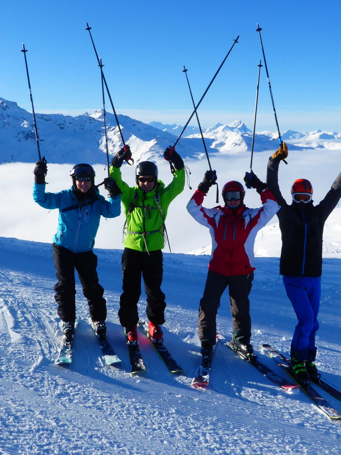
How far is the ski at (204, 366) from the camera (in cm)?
332.2
